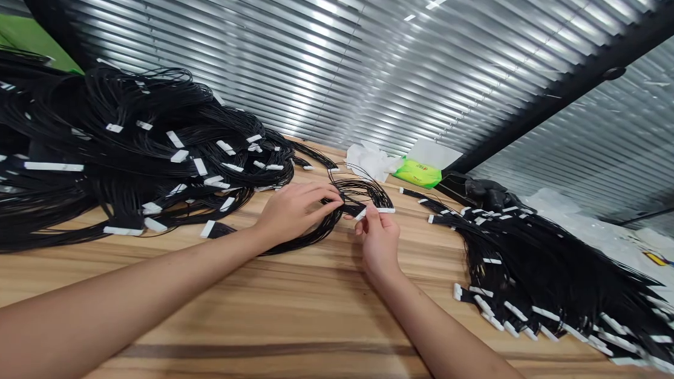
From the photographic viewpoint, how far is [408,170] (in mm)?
553

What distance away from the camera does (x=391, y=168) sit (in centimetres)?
55.6

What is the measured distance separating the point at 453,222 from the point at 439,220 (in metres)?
0.033

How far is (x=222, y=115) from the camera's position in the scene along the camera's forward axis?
0.992ft

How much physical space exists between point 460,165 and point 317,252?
0.643 m

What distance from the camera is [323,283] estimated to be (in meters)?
0.259

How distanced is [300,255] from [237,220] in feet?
0.385

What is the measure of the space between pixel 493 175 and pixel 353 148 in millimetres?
620

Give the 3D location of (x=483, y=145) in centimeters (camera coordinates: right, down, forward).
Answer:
(47.7, -18.9, 61.4)

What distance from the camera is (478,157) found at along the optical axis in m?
0.628

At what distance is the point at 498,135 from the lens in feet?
1.908

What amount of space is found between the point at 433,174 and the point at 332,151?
1.026 feet

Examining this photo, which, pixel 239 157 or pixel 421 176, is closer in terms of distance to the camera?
pixel 239 157

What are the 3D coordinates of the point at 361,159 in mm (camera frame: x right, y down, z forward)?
(66, -109, 514)

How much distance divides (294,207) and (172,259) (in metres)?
0.133

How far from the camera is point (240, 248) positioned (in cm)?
21.8

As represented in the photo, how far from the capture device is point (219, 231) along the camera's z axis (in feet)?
0.843

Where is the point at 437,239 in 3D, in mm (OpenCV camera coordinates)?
(217, 142, 423)

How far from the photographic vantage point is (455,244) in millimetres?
422
